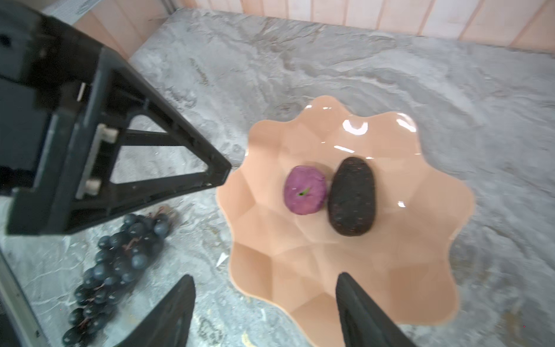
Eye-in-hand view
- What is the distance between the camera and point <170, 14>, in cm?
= 61.1
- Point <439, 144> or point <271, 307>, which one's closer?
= point <271, 307>
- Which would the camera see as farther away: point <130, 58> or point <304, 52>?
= point <130, 58>
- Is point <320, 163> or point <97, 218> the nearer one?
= point <97, 218>
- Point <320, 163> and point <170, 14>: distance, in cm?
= 69.8
